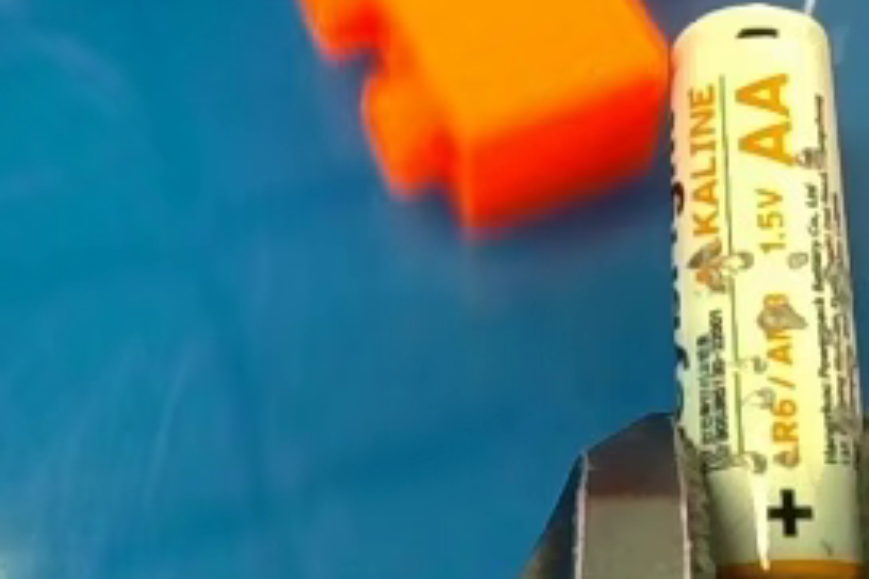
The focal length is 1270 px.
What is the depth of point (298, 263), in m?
0.118
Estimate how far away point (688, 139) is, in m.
0.109
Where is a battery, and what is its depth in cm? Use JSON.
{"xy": [768, 283], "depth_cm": 10.1}
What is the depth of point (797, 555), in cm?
9.2
